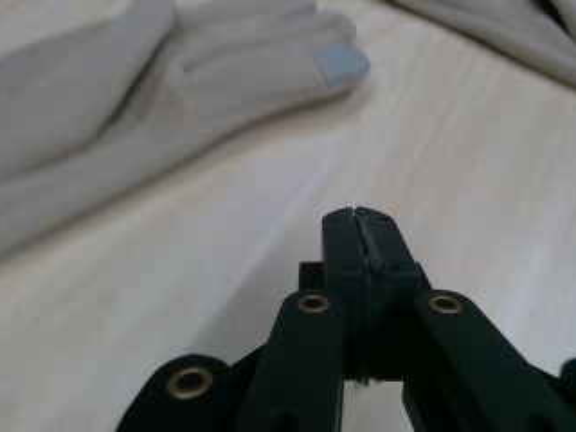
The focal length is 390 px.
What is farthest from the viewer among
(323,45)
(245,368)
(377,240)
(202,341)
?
(323,45)

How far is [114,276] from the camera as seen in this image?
141 mm

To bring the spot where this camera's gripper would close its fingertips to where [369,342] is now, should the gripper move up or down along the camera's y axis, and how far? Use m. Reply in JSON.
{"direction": "down", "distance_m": 0.019}

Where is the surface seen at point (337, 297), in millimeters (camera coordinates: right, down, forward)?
(9, 16, 74)

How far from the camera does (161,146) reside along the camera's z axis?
0.536ft

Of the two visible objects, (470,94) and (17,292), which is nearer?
(17,292)

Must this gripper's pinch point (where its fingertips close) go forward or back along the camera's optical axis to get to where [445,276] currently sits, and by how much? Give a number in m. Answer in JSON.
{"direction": "forward", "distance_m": 0.027}

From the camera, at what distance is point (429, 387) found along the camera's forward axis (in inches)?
2.62

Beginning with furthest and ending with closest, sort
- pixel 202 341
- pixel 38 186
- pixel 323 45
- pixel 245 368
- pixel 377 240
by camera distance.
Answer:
pixel 323 45, pixel 38 186, pixel 202 341, pixel 377 240, pixel 245 368

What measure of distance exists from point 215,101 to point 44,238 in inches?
3.31

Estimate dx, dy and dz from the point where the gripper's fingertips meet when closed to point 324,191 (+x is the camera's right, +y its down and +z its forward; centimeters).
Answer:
(-0.4, -1.7, 4.3)

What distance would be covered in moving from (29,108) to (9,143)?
1.8 cm

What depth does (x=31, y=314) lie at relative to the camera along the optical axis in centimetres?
13.6

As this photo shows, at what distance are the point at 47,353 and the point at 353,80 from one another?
0.151 metres

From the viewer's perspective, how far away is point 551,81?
0.599ft

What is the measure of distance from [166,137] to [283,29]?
7.8 centimetres

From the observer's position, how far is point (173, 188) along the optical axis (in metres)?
0.157

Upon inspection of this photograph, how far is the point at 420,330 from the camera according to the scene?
0.067 metres

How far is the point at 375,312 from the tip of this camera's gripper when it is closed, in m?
0.036

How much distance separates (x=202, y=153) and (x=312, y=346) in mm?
119

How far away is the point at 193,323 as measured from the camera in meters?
0.134

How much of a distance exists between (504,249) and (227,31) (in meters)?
0.157

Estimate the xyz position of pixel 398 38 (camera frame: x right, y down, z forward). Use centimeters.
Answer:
(5.7, -9.2, 19.7)

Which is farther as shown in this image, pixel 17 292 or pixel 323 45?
pixel 323 45

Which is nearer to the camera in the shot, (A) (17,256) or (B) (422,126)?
(A) (17,256)

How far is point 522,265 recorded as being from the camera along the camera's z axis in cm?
14.1

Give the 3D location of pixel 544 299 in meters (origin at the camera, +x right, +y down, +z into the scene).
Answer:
(0.094, 0.031, 0.135)
